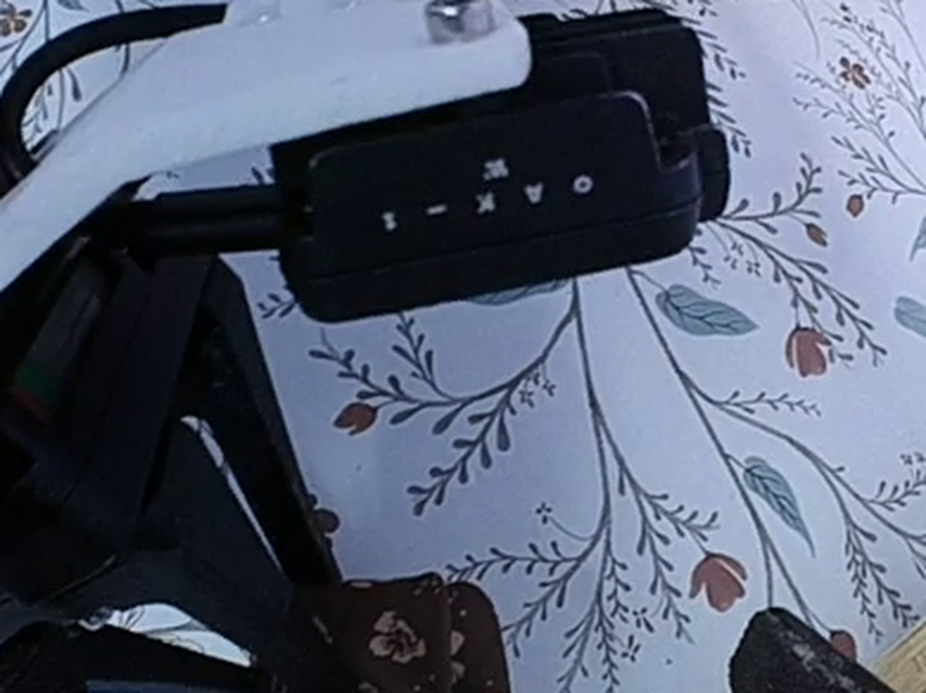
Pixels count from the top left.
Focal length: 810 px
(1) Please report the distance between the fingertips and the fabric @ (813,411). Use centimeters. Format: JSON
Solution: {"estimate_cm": 16}
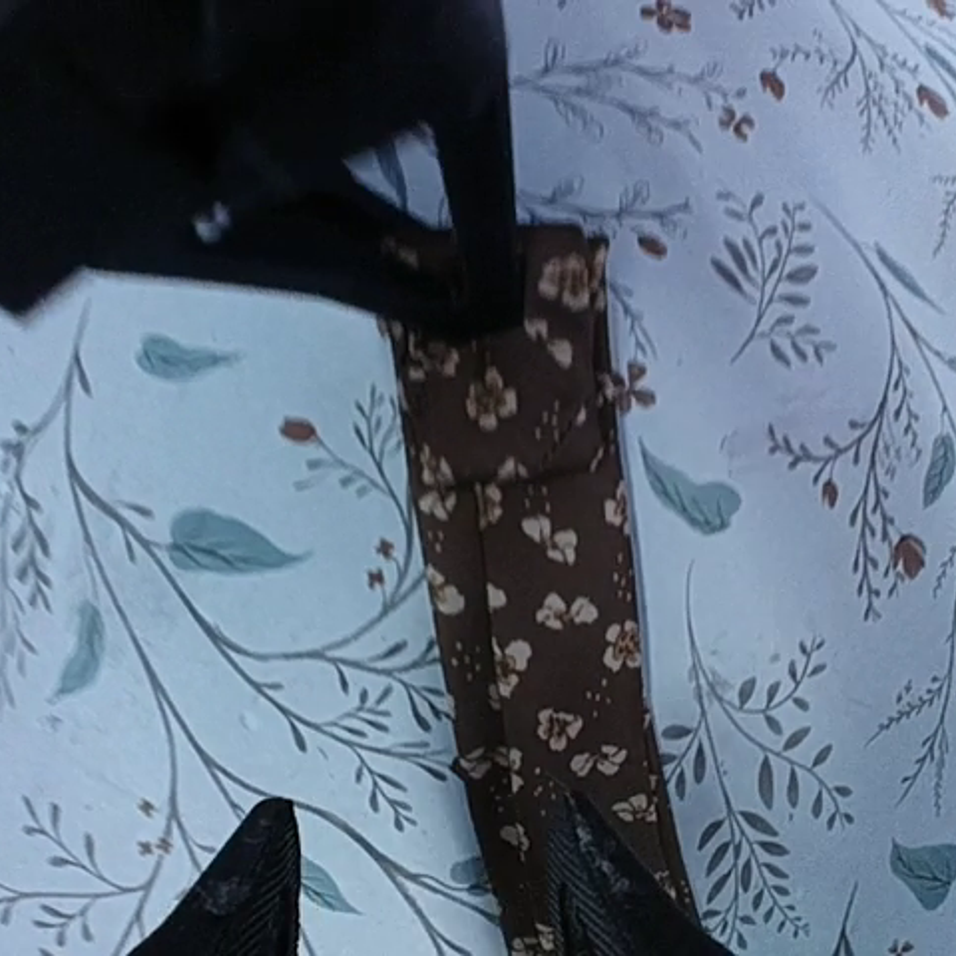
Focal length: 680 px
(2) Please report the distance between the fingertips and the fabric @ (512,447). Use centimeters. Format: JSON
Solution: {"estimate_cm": 7}
